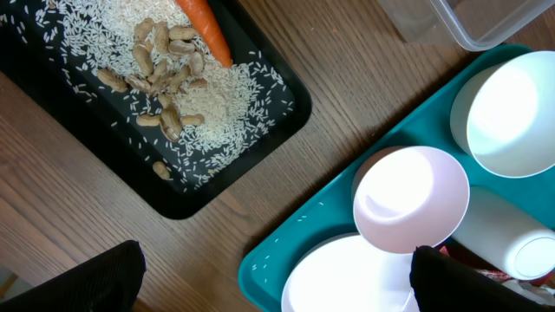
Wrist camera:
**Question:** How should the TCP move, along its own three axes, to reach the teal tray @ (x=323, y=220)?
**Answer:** right 53 millimetres, down 144 millimetres and forward 197 millimetres

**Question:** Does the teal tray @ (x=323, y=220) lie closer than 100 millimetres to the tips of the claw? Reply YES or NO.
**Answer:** NO

